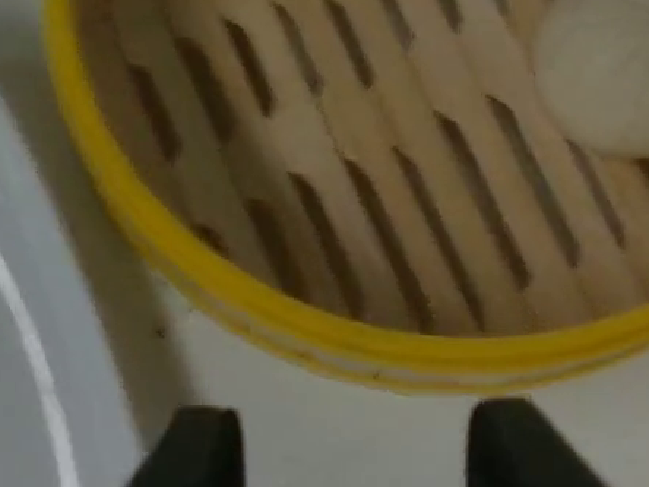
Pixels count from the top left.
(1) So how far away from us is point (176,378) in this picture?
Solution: Point (176,378) lies at roughly 37cm from the camera.
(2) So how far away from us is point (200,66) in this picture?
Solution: Point (200,66) lies at roughly 37cm from the camera.
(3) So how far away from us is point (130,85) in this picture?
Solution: Point (130,85) lies at roughly 36cm from the camera.
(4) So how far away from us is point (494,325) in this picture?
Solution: Point (494,325) lies at roughly 34cm from the camera.
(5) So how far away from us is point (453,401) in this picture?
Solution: Point (453,401) lies at roughly 37cm from the camera.
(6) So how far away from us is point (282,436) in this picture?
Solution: Point (282,436) lies at roughly 37cm from the camera.
